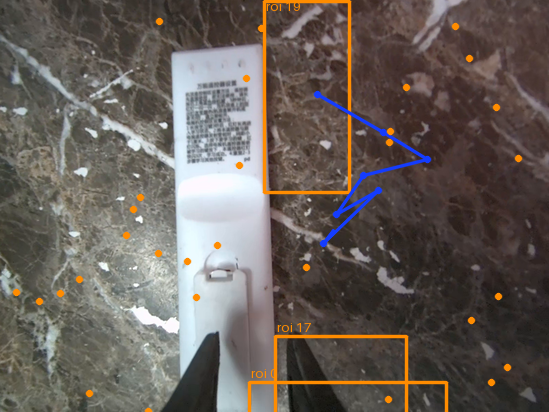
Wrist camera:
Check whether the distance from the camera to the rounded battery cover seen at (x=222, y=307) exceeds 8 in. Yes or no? no
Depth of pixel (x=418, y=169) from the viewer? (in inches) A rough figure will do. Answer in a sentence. From the lens, pixel (x=418, y=169) is about 5 in away.
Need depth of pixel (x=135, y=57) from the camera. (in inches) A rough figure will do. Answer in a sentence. Pixel (x=135, y=57) lies at roughly 5 in from the camera.
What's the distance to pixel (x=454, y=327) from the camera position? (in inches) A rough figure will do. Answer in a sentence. The z-distance from the camera to pixel (x=454, y=327) is 5 in.
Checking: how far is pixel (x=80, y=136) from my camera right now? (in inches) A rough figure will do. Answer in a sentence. The image puts pixel (x=80, y=136) at a depth of 5 in.
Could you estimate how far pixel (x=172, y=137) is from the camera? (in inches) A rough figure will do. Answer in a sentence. The distance from the camera to pixel (x=172, y=137) is 5 in.
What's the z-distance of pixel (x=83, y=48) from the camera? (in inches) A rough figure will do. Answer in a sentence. Relative to the camera, pixel (x=83, y=48) sits at a depth of 5 in.
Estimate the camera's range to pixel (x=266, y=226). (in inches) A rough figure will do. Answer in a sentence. The z-distance from the camera to pixel (x=266, y=226) is 5 in.
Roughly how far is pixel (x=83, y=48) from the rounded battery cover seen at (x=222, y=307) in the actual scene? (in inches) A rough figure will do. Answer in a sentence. From pixel (x=83, y=48) to the rounded battery cover seen at (x=222, y=307) it is 7 in.
